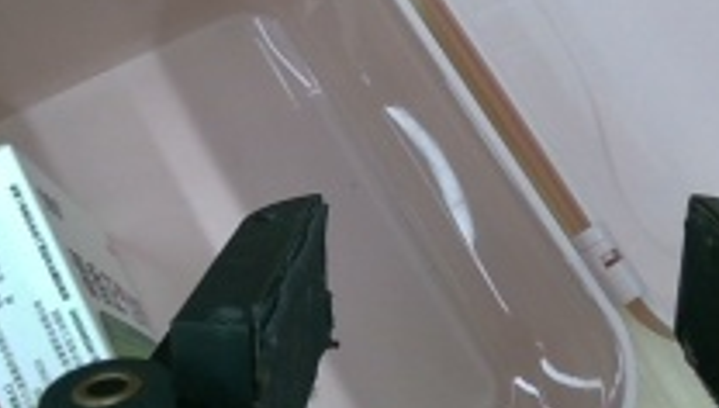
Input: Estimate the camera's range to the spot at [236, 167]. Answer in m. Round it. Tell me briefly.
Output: About 0.31 m.
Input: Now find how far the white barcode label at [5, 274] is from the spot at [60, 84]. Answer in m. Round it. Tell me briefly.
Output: My estimate is 0.13 m.
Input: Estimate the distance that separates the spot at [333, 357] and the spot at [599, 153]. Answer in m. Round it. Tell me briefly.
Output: Somewhere around 0.14 m.
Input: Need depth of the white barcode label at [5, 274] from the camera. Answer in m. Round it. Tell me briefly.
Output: The depth is 0.20 m.
